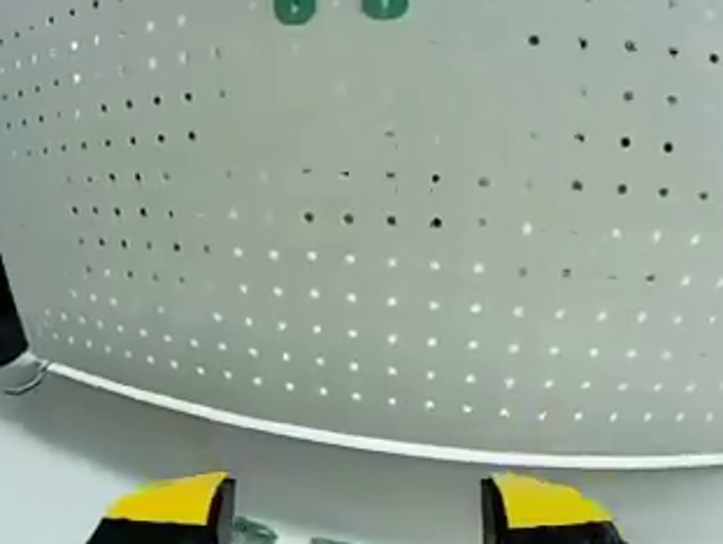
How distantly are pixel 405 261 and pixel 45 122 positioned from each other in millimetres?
301

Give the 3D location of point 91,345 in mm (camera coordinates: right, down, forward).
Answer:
(-247, 70, 402)

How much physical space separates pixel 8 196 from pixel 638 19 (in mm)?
502

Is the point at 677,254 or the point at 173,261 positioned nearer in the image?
the point at 677,254

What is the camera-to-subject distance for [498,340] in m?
0.293

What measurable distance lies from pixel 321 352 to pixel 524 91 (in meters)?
0.208

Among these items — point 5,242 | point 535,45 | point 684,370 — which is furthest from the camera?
point 5,242

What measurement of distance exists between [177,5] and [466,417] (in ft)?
1.079

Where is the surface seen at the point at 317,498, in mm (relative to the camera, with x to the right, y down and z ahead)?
(-29, 154, 309)

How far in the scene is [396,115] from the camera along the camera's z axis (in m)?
0.255

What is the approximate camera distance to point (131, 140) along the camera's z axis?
306 mm

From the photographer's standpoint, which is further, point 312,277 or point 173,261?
point 173,261

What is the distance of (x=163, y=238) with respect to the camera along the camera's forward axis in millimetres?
329

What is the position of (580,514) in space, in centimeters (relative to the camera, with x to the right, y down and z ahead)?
(4.2, 4.7, 8.0)

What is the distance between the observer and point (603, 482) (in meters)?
0.299

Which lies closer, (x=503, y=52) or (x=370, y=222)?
(x=503, y=52)

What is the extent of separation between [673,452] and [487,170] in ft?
0.825

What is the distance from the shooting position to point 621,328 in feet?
0.883

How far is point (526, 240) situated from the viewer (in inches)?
10.39

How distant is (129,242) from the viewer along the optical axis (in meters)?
0.340

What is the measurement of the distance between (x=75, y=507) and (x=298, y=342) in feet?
0.687

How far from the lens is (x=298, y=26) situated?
248mm

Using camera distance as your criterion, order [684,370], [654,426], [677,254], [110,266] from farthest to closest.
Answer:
1. [110,266]
2. [654,426]
3. [684,370]
4. [677,254]
